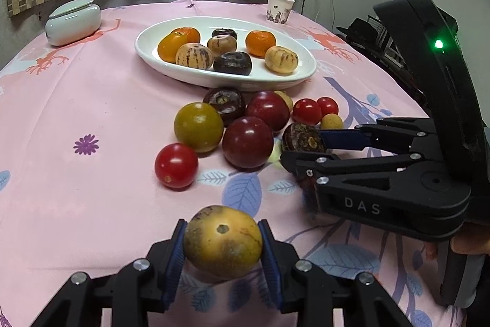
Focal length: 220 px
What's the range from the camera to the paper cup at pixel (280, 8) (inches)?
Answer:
16.3 inches
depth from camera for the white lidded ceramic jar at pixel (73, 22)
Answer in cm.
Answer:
28.3 centimetres
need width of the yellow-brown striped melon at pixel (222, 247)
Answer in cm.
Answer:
3.9 centimetres
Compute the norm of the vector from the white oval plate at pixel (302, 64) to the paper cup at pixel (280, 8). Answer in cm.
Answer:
28.9 centimetres
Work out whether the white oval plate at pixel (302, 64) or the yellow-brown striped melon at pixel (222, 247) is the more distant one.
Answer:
the white oval plate
